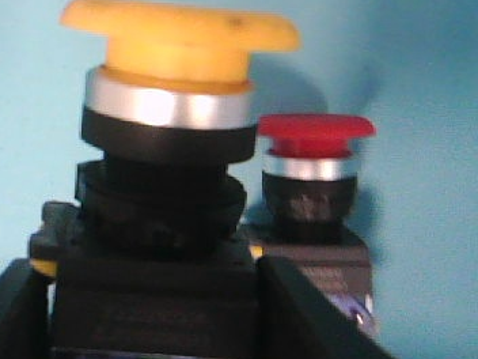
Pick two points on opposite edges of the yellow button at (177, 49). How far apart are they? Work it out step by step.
Physical span ≈ 1.1 cm
Endpoints: (175, 82), (182, 5)
Span in the image = √((182 − 175)² + (82 − 5)²) = 77 px
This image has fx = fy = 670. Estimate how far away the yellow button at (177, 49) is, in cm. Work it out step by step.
Depth = focal length × physical span / span in the image = 670 × 1.1 / 77 = 9.6 cm
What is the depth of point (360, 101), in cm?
24.0
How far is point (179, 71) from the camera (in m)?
0.099
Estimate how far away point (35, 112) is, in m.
0.245
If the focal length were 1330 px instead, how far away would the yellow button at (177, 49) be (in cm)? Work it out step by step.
Depth = focal length × physical span / span in the image = 1330 × 1.1 / 77 = 19.0 cm
